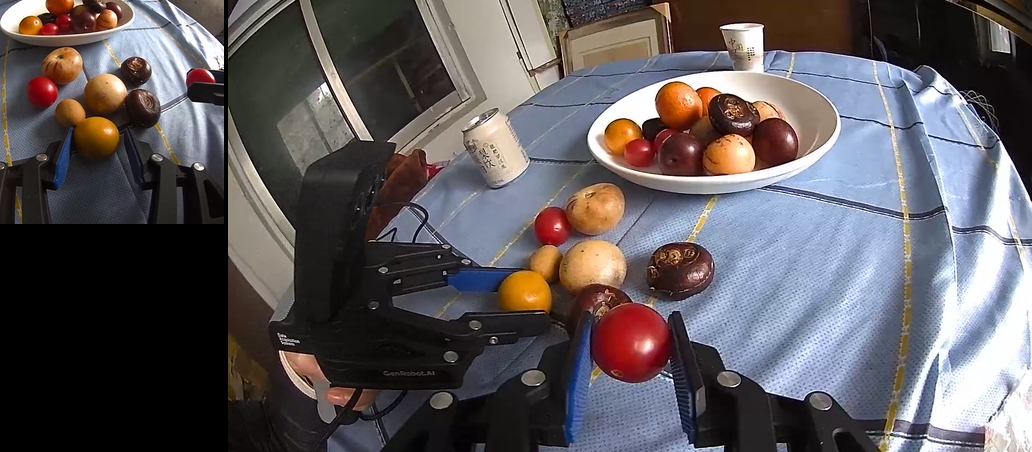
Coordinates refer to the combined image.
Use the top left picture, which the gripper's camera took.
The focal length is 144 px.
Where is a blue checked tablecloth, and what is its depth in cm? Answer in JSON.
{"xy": [171, 51], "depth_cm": 23.4}
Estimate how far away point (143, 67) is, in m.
0.17
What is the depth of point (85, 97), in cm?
13.9
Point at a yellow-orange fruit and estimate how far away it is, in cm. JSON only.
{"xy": [96, 138], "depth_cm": 10.1}
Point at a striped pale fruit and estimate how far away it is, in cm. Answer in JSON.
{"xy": [62, 65], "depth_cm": 13.9}
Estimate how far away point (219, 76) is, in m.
0.11
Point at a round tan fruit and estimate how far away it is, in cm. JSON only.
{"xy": [105, 93], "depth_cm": 13.1}
